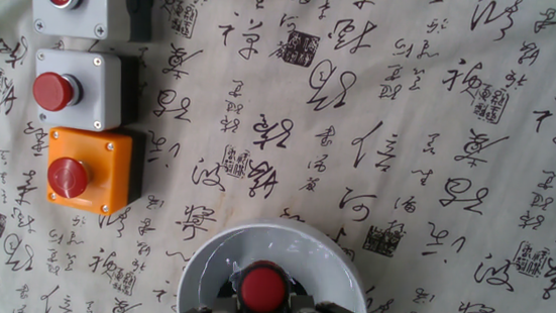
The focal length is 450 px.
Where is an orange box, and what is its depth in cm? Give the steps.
Pixel: (94, 181)
Opposite edges: (49, 168), (142, 175)
Apparent span = √((142 - 49)² + (175 - 168)²) = 93 px
True span ≈ 9.4 cm
Distance = focal length · true span / apparent span = 450 · 9.4 / 93 = 45.5 cm
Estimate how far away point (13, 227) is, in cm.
56.4
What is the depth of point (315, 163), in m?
0.463
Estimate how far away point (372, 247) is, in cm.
47.2
